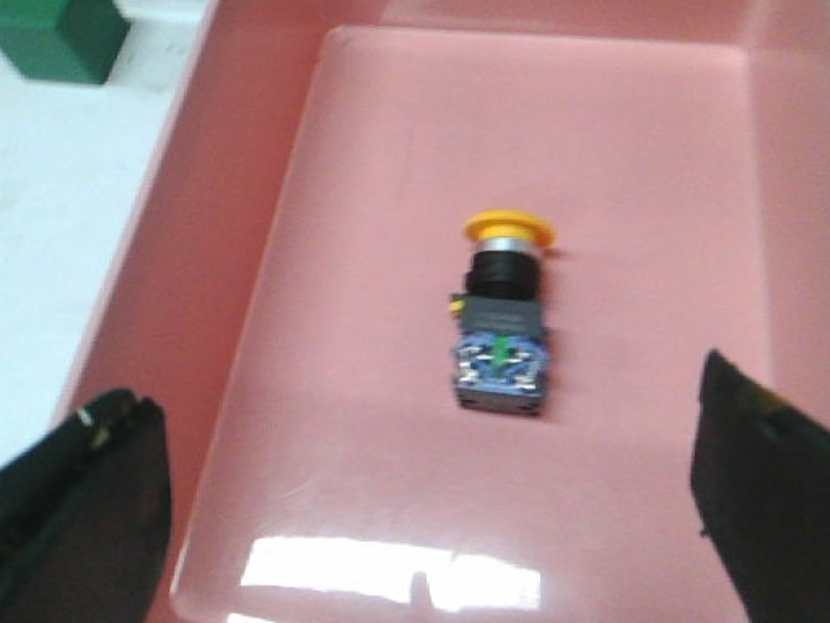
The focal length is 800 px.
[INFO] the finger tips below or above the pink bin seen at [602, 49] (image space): Below.
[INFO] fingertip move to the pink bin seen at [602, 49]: Right 3.7in, then up 0.4in, then forward 12.6in.
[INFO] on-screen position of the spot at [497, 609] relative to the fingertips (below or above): Below.
